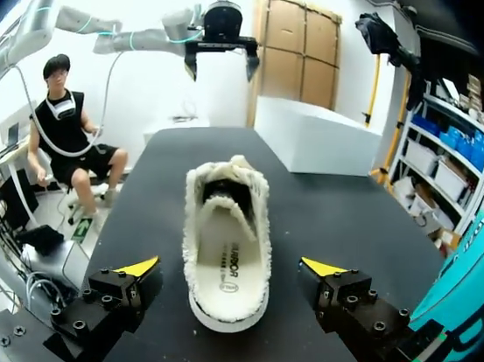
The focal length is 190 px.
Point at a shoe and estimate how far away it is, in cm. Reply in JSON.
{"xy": [227, 243], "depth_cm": 20.5}
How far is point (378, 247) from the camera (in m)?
0.233
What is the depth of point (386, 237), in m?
0.252
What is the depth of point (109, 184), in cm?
126.8
